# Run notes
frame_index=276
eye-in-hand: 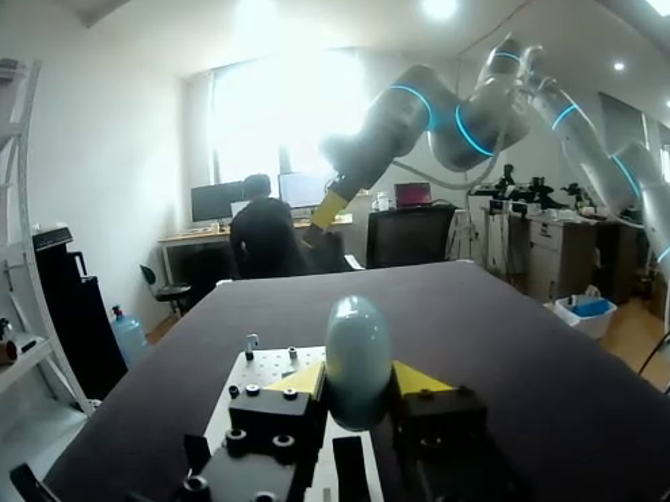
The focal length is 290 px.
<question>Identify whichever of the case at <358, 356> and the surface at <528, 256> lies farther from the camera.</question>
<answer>That would be the surface at <528, 256>.</answer>
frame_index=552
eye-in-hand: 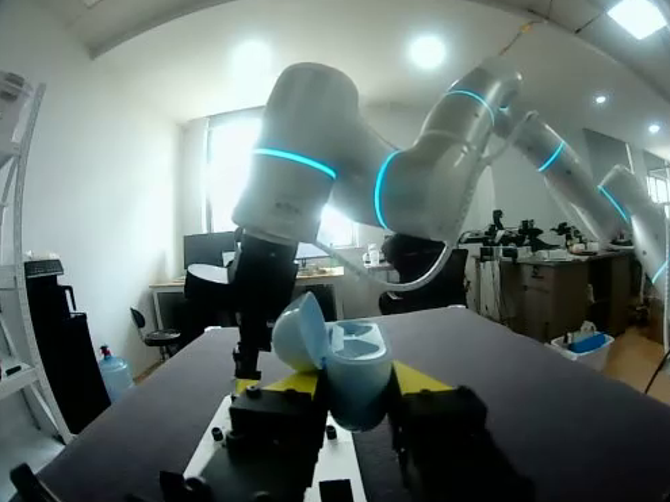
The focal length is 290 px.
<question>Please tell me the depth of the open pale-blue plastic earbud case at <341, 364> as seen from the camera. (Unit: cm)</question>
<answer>The depth is 10 centimetres.</answer>
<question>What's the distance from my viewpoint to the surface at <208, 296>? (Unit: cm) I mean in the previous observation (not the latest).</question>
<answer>The surface at <208, 296> sits about 63 centimetres away.</answer>
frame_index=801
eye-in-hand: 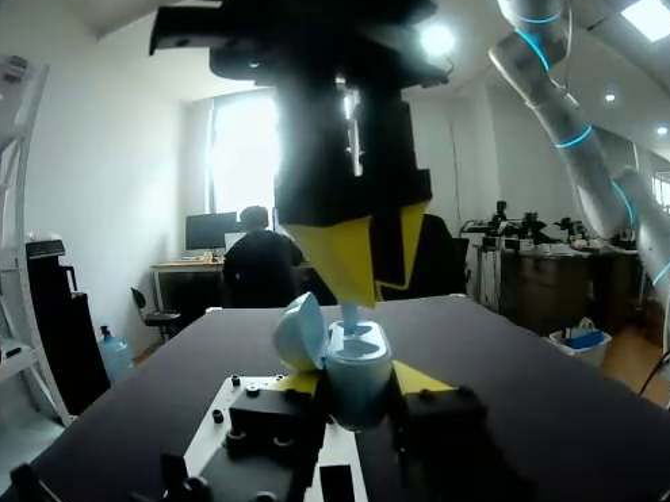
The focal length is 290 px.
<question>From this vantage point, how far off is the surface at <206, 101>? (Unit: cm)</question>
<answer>Depth: 268 centimetres.</answer>
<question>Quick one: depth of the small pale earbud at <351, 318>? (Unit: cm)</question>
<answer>The depth is 11 centimetres.</answer>
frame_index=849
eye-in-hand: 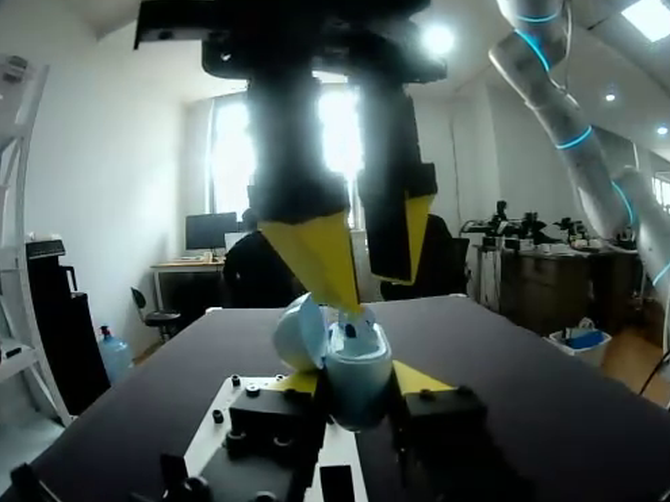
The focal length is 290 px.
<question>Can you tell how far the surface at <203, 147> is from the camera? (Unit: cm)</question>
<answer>Roughly 274 centimetres.</answer>
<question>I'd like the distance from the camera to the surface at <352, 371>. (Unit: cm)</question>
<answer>9 centimetres.</answer>
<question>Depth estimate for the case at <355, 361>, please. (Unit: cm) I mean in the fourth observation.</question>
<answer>Roughly 9 centimetres from the viewpoint.</answer>
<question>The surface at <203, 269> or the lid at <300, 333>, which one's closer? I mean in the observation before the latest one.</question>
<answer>That's the lid at <300, 333>.</answer>
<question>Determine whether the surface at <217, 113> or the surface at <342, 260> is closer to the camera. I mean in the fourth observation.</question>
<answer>The surface at <342, 260> is closest.</answer>
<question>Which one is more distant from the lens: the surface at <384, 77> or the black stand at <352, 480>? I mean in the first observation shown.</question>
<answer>The surface at <384, 77> is the more distant one.</answer>
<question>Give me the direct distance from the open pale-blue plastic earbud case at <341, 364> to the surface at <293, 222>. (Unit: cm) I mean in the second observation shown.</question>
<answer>Roughly 19 centimetres.</answer>
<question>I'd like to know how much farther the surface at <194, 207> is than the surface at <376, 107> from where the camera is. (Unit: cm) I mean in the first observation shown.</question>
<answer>by 216 centimetres</answer>
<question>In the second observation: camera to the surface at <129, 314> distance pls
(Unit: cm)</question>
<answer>182 centimetres from the camera.</answer>
